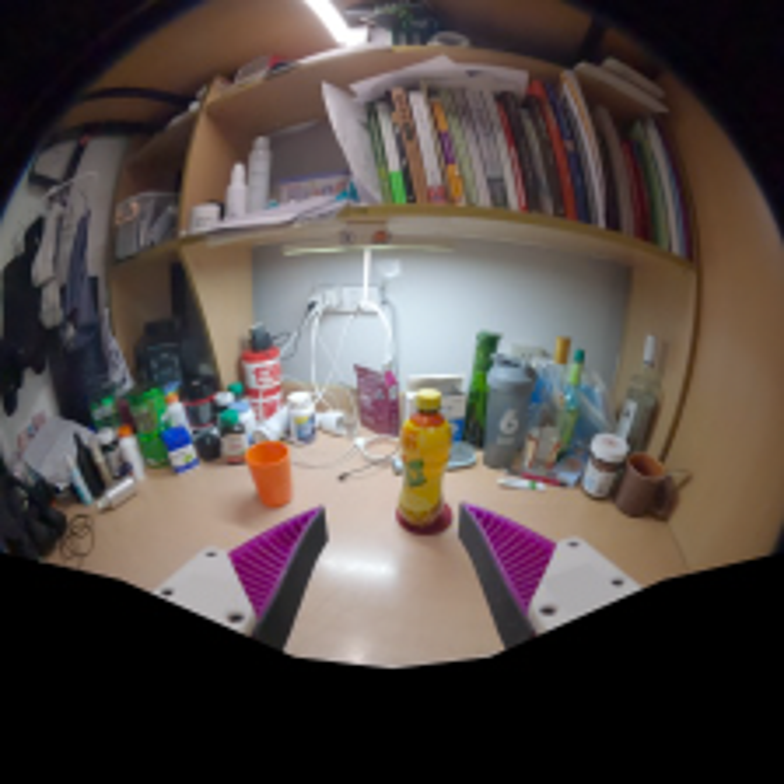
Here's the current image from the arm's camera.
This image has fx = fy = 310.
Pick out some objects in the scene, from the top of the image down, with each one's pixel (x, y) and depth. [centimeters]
book: [456, 187], 37.7 cm
gray shaker bottle: [509, 383], 51.6 cm
clear glass bottle: [642, 400], 45.4 cm
yellow drink bottle: [425, 439], 37.1 cm
orange plastic cup: [267, 463], 49.3 cm

